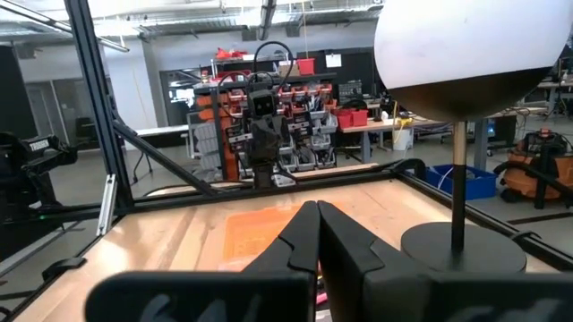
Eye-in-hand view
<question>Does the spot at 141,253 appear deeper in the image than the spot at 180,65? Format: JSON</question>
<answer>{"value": false}</answer>
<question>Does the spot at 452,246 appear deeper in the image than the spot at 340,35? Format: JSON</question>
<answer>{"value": false}</answer>
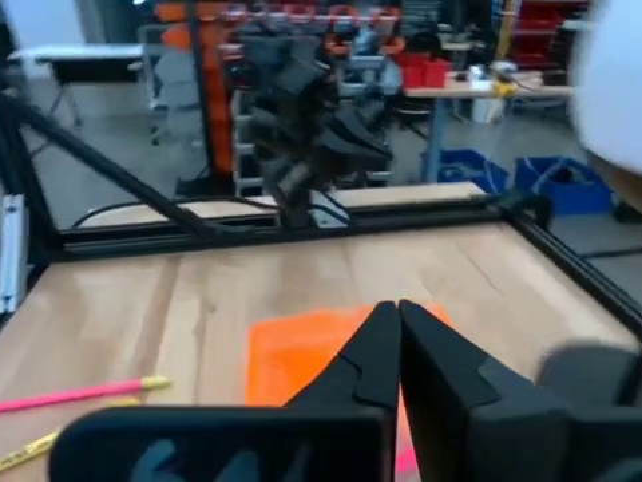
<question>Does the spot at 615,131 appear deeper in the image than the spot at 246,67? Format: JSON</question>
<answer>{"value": false}</answer>
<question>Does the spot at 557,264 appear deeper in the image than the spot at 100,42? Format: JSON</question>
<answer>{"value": false}</answer>
